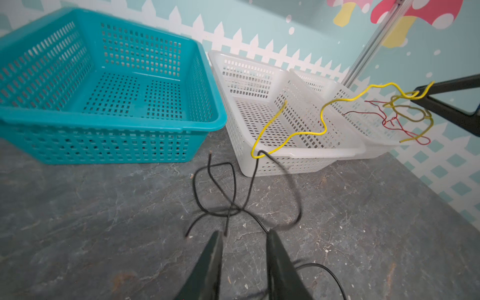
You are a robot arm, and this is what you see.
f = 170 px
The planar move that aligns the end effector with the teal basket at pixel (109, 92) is 27.7 cm left and 2.2 cm up.
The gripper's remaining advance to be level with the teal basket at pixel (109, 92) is 30.2 cm.
